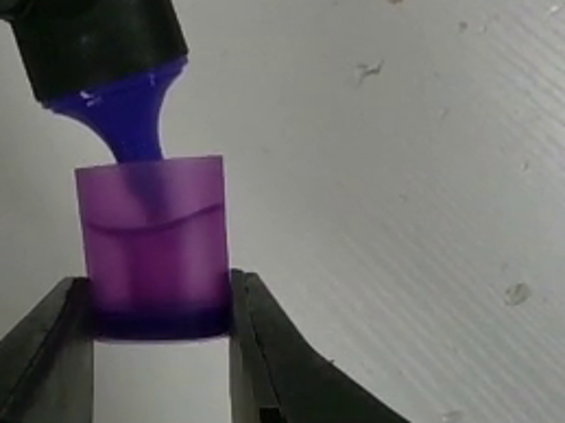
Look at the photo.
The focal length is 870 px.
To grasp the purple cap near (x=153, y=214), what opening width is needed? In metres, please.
0.023 metres
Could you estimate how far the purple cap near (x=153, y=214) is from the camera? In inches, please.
5.5 inches
